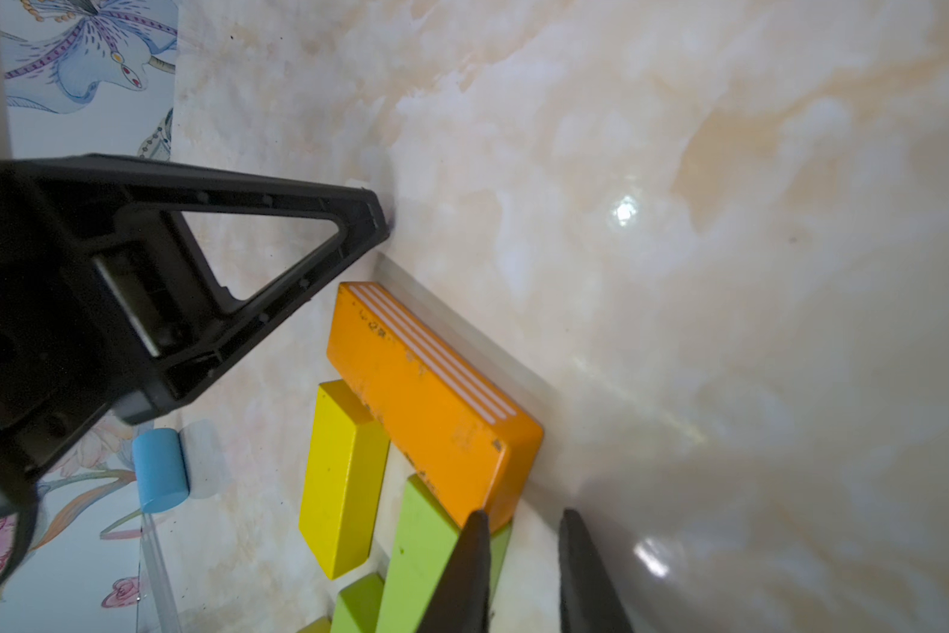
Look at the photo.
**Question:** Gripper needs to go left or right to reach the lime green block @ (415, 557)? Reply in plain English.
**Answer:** To center on the lime green block @ (415, 557), the arm must translate left.

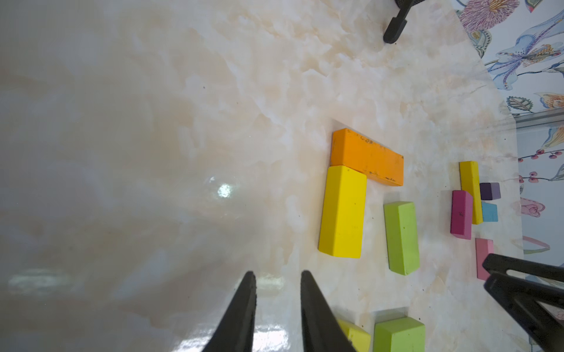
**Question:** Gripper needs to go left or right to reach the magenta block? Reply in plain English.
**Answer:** To center on the magenta block, the arm must translate right.

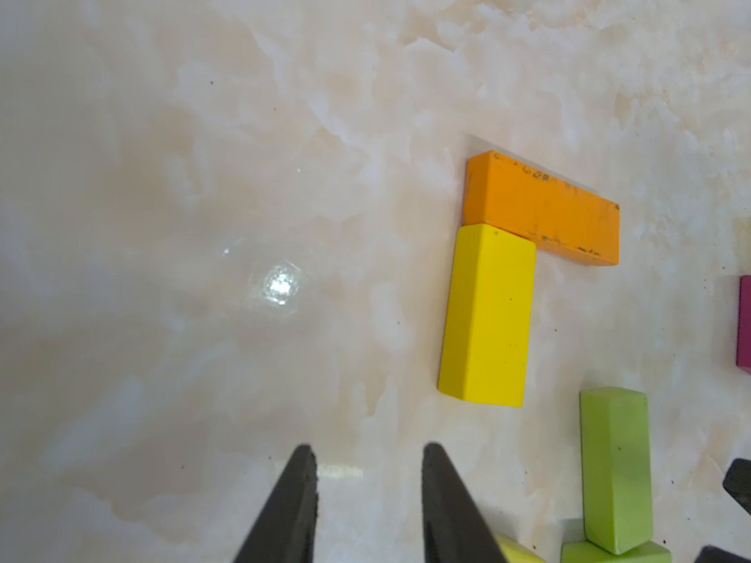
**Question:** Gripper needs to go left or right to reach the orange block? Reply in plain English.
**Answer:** To center on the orange block, the arm must translate right.

